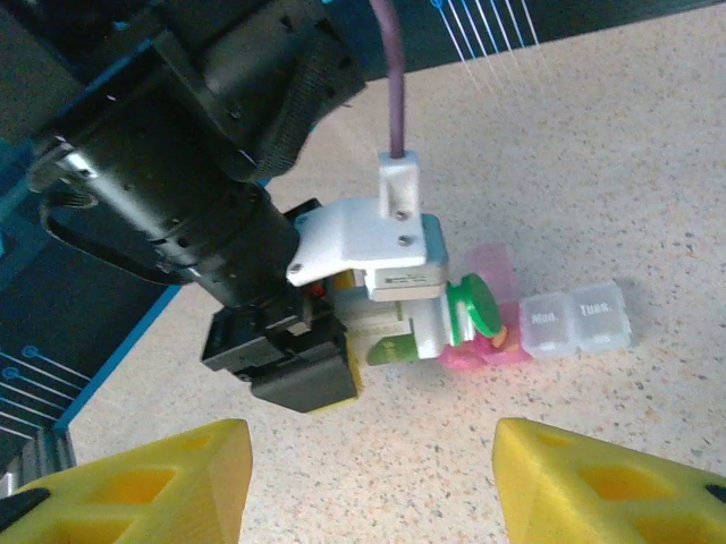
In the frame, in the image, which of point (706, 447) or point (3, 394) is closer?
point (706, 447)

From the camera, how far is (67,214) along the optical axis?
631mm

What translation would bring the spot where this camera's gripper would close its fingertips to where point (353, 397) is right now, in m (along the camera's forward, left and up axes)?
(0.157, 0.008, -0.033)

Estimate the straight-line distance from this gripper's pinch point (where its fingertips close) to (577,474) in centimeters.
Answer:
4.1

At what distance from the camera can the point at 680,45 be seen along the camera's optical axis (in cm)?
37.9

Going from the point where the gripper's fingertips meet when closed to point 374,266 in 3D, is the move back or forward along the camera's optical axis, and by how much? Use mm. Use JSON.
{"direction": "forward", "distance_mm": 117}

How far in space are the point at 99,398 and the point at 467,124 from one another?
0.608m

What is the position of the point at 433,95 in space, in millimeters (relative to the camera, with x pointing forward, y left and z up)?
(588, -92, 241)

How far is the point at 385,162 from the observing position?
0.728ft

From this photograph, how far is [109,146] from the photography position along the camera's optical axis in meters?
0.168

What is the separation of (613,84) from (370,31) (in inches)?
15.40

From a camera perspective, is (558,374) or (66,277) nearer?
(558,374)

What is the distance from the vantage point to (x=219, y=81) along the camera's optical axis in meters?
0.165

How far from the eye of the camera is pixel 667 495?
0.061 meters

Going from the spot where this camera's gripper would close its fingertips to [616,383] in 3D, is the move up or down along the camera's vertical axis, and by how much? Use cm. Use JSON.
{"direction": "down", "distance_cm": 2.5}

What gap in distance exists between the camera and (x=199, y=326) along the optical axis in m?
0.574

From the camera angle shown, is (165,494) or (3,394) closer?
(165,494)

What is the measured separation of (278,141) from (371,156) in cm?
42.5

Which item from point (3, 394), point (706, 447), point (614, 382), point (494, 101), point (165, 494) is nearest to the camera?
point (165, 494)

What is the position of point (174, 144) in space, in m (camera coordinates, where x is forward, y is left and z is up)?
(0.178, 0.077, 0.053)

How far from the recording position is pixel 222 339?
224mm

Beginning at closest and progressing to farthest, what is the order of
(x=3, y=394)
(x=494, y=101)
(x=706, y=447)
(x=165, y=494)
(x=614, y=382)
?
(x=165, y=494) < (x=706, y=447) < (x=614, y=382) < (x=494, y=101) < (x=3, y=394)

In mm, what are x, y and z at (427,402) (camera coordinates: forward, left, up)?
(310, -44, -88)

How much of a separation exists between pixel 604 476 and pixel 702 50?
0.434m

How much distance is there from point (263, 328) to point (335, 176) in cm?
43.1

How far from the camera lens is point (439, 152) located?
1.627 ft

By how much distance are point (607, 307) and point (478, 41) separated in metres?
0.442
